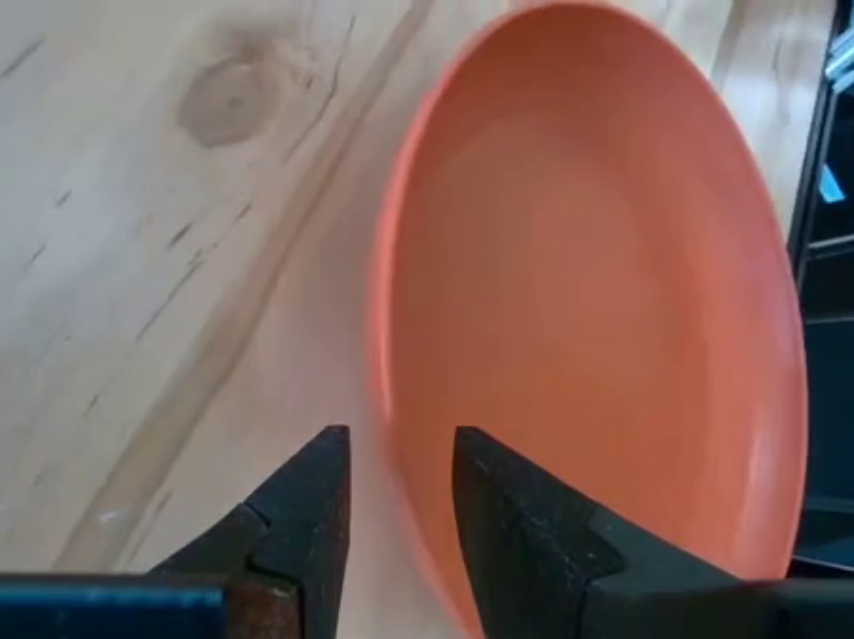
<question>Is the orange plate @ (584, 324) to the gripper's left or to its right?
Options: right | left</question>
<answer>right</answer>
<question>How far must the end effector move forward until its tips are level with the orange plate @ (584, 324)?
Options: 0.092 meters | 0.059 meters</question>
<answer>0.092 meters</answer>
